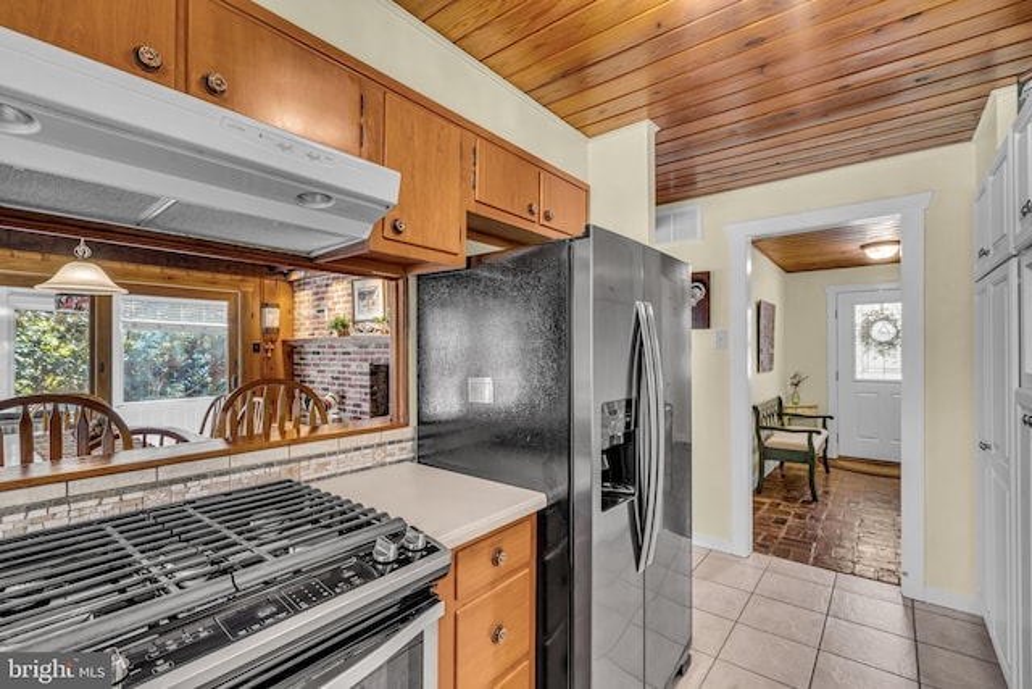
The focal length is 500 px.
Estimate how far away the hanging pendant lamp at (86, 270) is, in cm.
218.0
